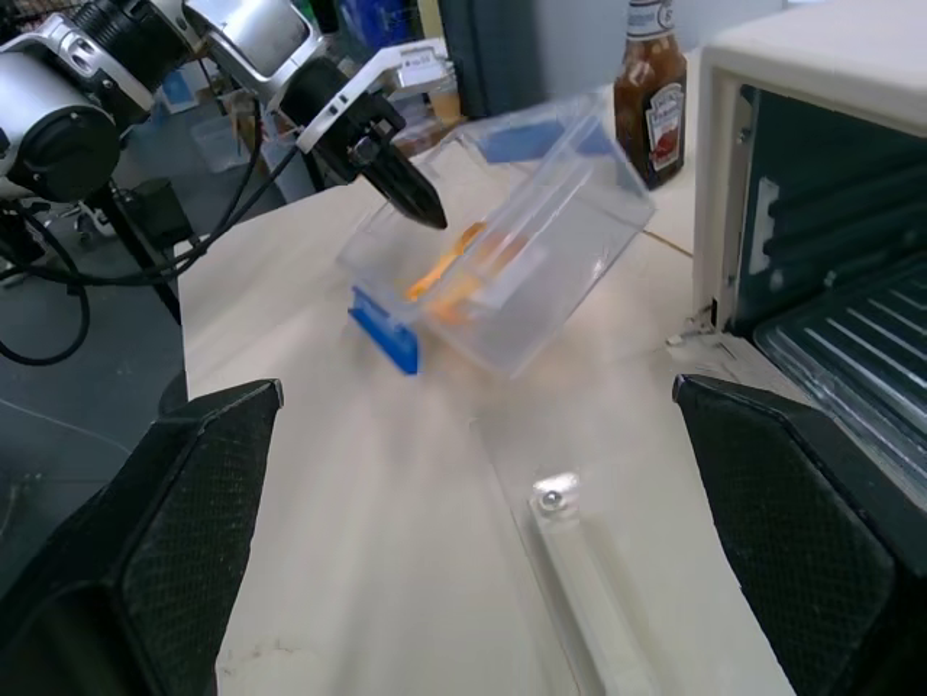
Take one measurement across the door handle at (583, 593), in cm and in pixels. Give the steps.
Actual size: about 2.0 cm
Edge pixels: (566, 601), (608, 584)
Size in pixels = sqrt((608 - 566)^2 + (601 - 584)^2) = 45 px
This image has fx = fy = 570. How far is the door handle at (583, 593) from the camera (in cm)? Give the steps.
Distance from the camera = focal length * actual size / size in pixels = 570 * 2.0 / 45 = 25.3 cm
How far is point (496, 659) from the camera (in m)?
0.245
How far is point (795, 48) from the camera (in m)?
0.206
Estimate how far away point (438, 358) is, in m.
0.410
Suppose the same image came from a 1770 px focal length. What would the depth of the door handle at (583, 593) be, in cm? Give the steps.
Distance from the camera = focal length * actual size / size in pixels = 1770 * 2.0 / 45 = 78.7 cm
